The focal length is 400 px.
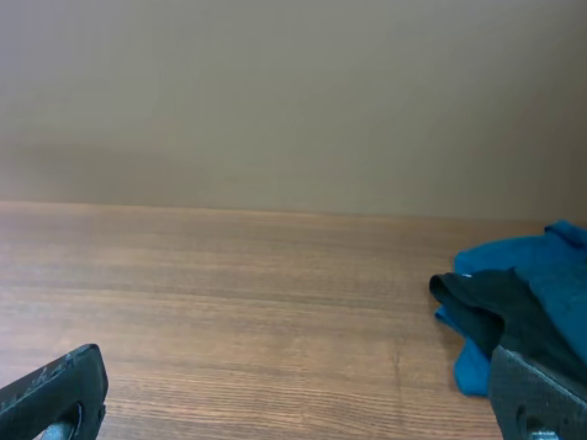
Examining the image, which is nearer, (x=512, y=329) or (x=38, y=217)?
(x=512, y=329)

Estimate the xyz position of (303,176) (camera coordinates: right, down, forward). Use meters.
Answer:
(0.016, -0.065, 0.604)

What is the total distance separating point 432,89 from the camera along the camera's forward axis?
52.9 cm

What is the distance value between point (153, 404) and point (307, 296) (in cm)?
18.5

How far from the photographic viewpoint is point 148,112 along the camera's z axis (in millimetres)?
580

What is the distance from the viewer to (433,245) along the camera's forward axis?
53.4 centimetres

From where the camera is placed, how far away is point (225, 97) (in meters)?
0.561

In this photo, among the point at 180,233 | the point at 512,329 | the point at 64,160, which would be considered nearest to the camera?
the point at 512,329

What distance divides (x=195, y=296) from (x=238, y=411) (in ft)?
0.516

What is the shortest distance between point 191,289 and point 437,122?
391mm

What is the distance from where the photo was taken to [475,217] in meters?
0.607

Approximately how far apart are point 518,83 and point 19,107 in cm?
70.5

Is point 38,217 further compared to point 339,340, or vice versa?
point 38,217

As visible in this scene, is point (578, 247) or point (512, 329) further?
point (578, 247)

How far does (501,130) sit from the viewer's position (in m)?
0.546

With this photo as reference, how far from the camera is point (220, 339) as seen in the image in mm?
371

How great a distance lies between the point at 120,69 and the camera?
55.5cm

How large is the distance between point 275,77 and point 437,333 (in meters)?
0.379

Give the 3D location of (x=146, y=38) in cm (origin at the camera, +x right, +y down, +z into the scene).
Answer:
(-19.5, -24.0, 53.3)

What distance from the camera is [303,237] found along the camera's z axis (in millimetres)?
554

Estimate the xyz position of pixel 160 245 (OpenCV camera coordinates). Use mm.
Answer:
(-173, 34, 530)

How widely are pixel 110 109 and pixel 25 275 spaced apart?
0.256 m

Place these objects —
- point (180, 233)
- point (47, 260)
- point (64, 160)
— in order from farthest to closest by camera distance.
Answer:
point (64, 160), point (180, 233), point (47, 260)
